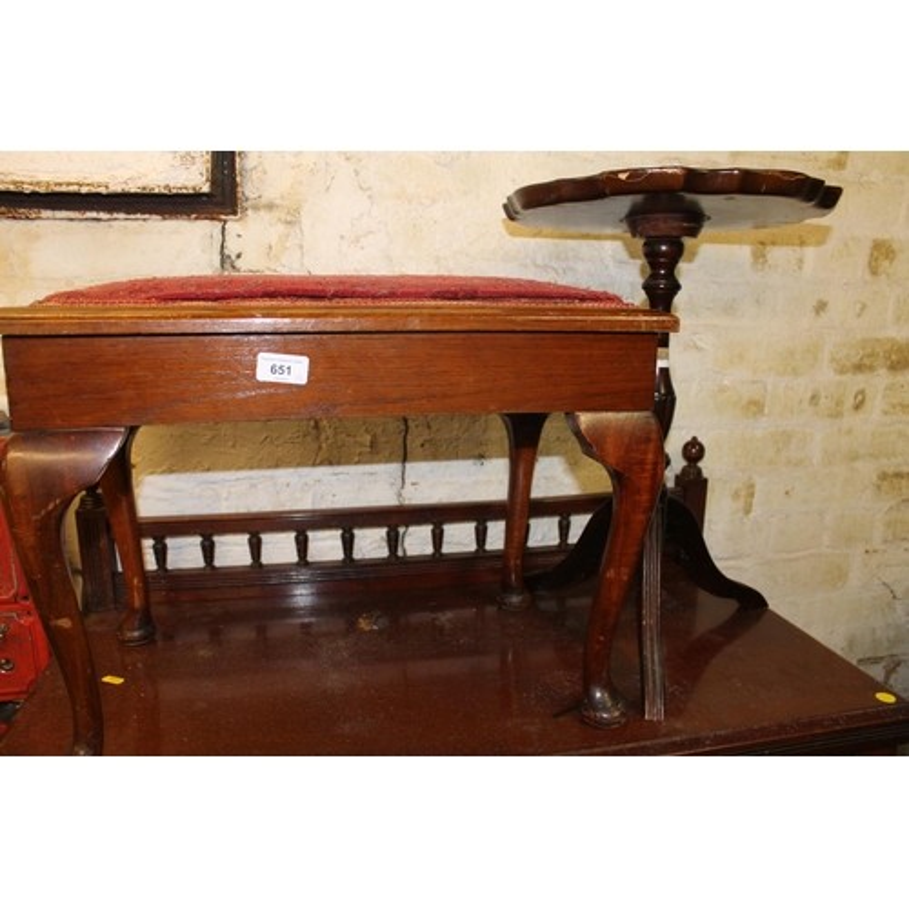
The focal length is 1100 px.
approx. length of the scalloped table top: 11.3 inches
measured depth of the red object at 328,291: 33.5 inches
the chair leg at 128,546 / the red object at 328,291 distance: 16.2 inches
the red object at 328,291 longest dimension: 17.8 inches
